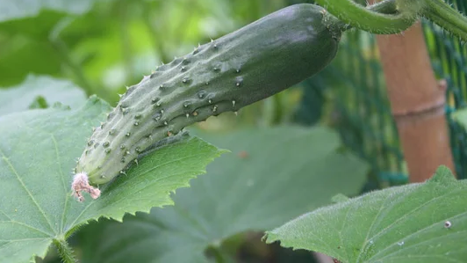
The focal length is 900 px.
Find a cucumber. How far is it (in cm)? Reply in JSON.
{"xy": [210, 85], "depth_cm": 39.7}
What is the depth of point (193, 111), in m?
0.398
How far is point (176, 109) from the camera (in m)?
0.396
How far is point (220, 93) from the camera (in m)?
0.396
